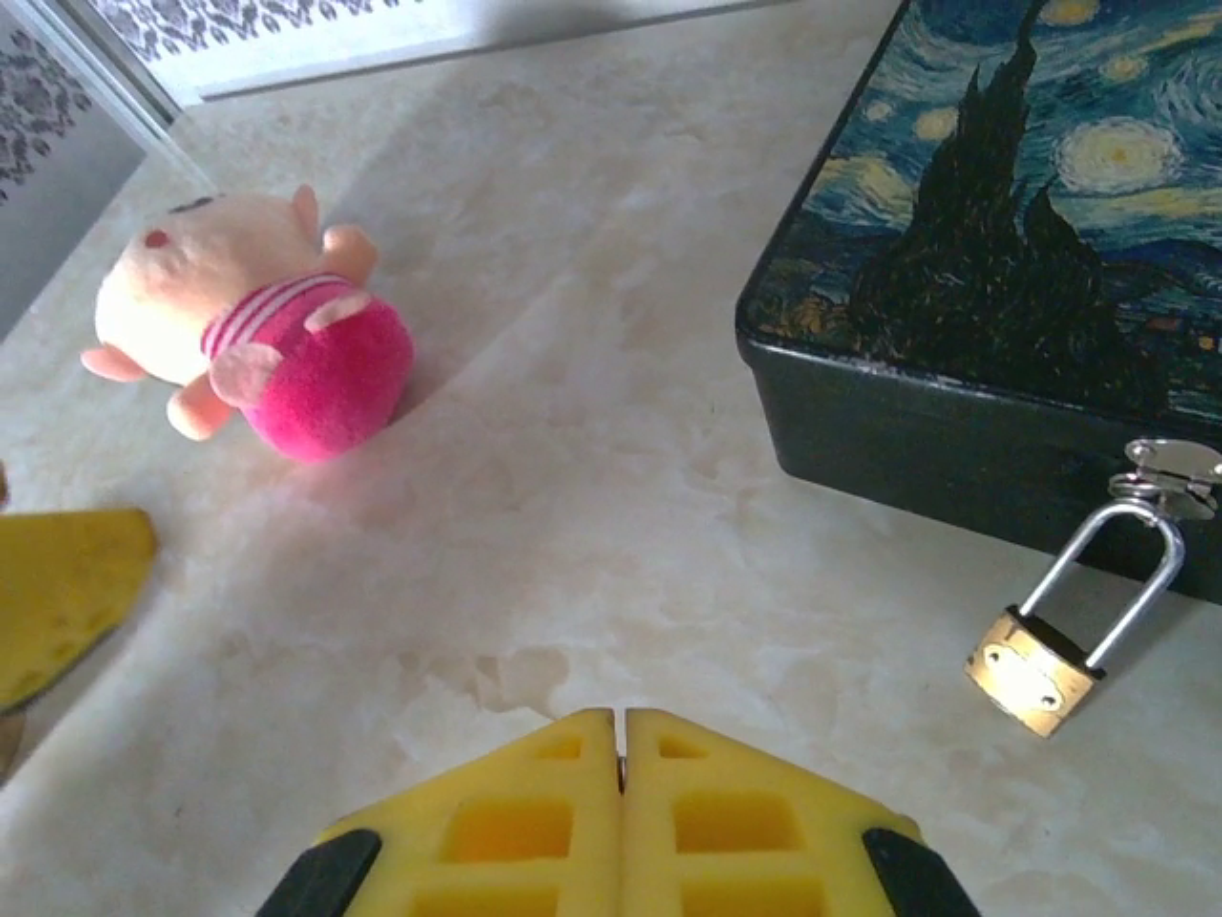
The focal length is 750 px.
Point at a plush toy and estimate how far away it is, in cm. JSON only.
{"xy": [222, 304], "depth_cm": 35.4}
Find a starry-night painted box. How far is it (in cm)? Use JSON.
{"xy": [982, 300], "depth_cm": 20.5}
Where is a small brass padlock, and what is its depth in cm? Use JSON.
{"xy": [1028, 667], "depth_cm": 21.4}
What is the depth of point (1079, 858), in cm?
20.5
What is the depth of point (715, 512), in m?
0.296
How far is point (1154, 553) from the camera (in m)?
0.214
